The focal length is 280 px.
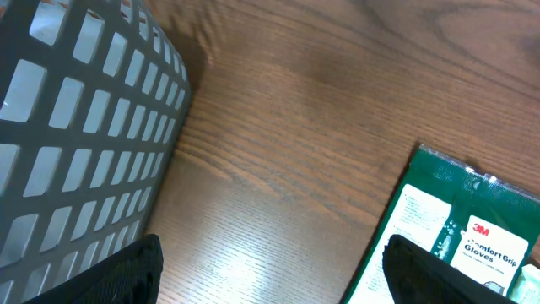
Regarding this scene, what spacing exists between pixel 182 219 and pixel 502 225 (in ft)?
1.117

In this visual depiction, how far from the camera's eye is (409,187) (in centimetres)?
29.0

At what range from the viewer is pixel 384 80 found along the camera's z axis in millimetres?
309

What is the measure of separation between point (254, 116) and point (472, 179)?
24.4 cm

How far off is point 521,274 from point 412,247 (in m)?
0.290

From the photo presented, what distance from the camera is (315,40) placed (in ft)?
1.048

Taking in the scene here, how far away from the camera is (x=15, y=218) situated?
130mm

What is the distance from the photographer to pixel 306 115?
0.315m

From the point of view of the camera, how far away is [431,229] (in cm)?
28.0

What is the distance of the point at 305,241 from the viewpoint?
1.005 ft

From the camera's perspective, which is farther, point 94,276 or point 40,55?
point 40,55

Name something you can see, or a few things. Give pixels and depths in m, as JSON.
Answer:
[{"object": "grey slotted basket", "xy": [76, 127], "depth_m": 0.149}]

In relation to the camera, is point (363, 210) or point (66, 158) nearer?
point (66, 158)

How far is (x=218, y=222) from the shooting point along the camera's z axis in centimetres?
31.7

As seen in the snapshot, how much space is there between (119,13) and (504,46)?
1.225 feet

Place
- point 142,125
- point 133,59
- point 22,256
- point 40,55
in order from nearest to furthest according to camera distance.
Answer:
point 40,55, point 22,256, point 133,59, point 142,125

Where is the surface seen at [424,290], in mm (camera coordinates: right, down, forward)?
(40, 36, 71)

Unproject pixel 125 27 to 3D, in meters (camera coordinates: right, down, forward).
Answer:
(-0.088, -0.075, 0.163)
